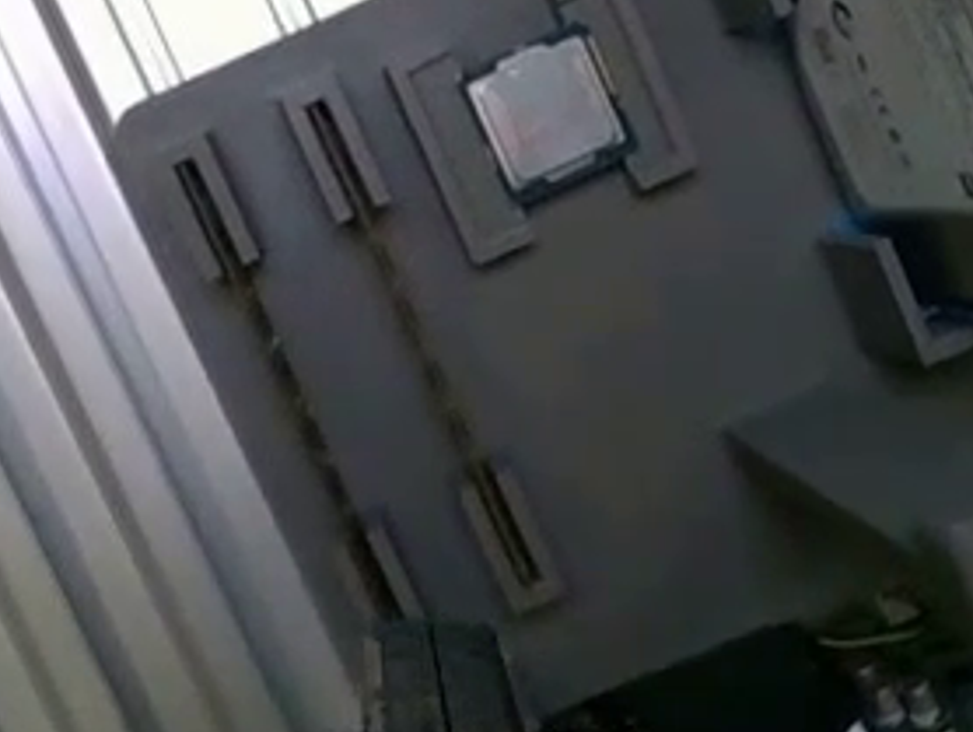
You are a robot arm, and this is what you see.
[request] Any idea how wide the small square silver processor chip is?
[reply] I'd put it at 1.3 in.
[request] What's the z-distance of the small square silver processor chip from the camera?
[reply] It's 13.9 in away.
